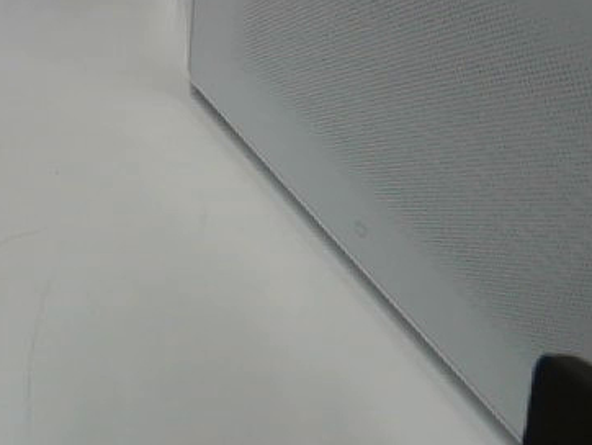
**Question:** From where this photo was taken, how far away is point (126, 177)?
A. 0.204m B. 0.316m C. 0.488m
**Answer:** C.

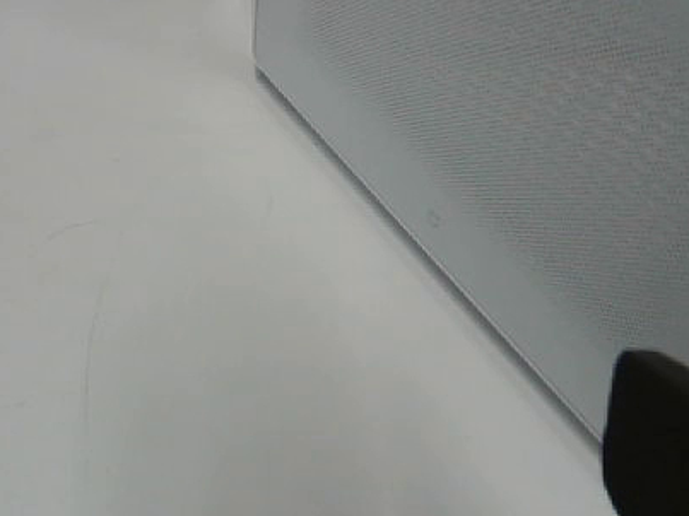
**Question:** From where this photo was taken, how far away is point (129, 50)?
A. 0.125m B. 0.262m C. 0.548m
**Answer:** C.

